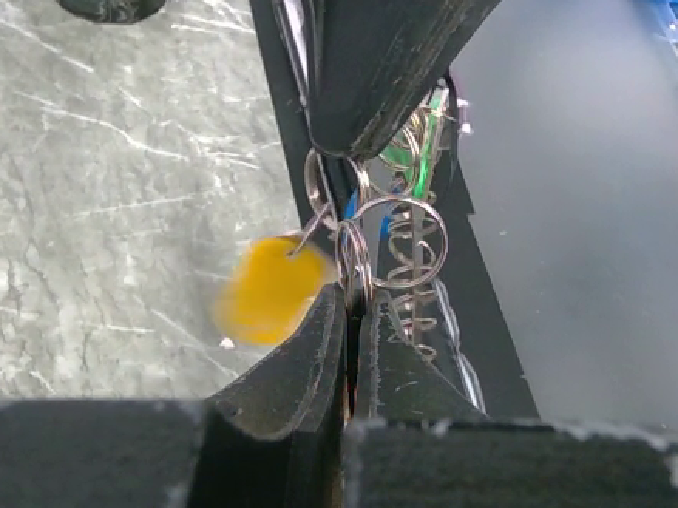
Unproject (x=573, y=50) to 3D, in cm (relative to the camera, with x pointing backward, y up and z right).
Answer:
(-66.4, 23.3, 26.9)

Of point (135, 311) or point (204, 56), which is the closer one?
point (135, 311)

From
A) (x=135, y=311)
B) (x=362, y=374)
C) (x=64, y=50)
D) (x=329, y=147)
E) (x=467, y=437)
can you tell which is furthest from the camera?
(x=64, y=50)

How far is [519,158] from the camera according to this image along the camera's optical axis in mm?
574

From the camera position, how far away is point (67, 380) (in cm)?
39.7

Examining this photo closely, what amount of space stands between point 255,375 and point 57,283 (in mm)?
369

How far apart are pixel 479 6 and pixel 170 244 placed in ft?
1.21

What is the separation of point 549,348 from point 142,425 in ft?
1.67

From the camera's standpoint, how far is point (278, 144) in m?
0.51

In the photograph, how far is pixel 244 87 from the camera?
20.51 inches

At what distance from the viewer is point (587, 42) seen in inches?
26.64

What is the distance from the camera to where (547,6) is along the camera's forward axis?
679 mm

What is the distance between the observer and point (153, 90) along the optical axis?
0.49m

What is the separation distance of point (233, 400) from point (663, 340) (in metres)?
0.56

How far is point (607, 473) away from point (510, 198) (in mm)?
543

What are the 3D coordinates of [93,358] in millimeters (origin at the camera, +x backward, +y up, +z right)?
(-405, -68, -158)

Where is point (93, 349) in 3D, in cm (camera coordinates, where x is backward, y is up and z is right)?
(-40.8, -6.2, -15.9)

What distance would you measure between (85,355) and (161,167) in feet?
0.49

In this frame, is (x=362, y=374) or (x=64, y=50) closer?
(x=362, y=374)

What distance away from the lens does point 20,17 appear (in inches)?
19.16

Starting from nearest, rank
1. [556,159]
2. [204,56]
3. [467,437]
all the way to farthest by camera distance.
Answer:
[467,437] < [204,56] < [556,159]

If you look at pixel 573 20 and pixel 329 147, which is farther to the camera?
pixel 573 20

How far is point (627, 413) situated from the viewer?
0.50 meters
